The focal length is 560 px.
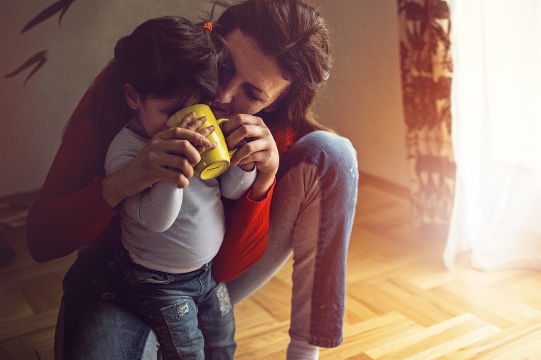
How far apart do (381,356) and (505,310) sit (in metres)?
0.35

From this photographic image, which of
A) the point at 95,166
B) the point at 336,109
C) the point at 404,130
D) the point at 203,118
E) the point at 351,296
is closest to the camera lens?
the point at 203,118

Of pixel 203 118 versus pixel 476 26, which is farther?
pixel 476 26

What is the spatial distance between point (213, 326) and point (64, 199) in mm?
306

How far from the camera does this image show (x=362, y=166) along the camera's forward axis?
1.47m

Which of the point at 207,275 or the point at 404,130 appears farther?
the point at 404,130

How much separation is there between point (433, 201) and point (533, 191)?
0.82 feet

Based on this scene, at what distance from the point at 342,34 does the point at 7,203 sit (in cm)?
61

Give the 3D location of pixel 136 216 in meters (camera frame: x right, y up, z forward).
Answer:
(-0.18, -0.05, 0.75)

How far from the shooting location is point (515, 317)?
1.22 meters

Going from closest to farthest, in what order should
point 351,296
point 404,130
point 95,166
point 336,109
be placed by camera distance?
point 95,166
point 336,109
point 351,296
point 404,130

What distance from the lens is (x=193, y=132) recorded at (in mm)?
664

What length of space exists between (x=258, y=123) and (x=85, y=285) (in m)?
0.36

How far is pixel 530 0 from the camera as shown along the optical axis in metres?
1.27

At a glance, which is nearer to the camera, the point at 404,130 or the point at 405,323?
the point at 405,323

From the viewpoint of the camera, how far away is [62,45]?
0.78 meters

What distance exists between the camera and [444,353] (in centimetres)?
109

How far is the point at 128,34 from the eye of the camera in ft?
2.58

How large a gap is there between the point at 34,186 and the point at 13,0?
10.1 inches

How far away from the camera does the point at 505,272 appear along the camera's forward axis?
1.43 m

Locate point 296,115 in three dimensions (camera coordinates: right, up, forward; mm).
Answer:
(43, 104, 914)

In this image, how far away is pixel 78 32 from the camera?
78cm

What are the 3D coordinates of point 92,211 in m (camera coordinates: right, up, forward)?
(-0.24, -0.04, 0.76)
